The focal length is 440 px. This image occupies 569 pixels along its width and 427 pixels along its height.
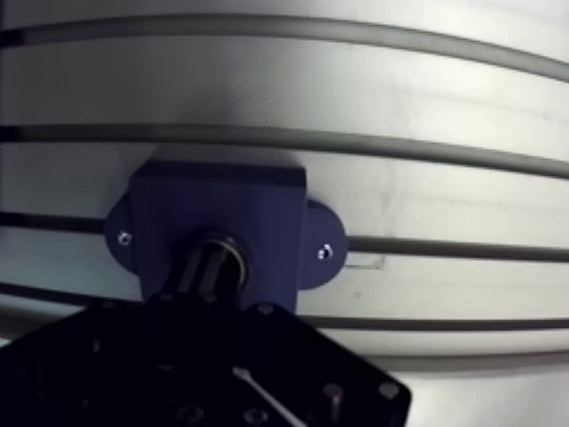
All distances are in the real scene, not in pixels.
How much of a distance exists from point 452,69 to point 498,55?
0.091 ft

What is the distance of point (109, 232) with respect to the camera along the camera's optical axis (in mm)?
203

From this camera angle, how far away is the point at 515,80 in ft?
0.576

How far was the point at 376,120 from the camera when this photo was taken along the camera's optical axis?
0.187 meters

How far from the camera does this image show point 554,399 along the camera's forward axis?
247mm

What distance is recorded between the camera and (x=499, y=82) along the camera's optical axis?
0.177m

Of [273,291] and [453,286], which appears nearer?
[273,291]

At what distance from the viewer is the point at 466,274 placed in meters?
0.218

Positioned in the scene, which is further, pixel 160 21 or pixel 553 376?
pixel 553 376

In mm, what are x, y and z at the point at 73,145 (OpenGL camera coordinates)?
(-104, 34, -195)

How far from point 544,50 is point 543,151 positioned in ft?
0.167

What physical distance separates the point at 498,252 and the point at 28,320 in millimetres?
288

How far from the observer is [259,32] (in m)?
0.178

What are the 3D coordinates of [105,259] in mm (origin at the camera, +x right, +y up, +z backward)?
(-97, -24, -221)

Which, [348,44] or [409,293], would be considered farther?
[409,293]

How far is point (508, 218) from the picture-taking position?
20.4 cm

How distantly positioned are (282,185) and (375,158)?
47 millimetres
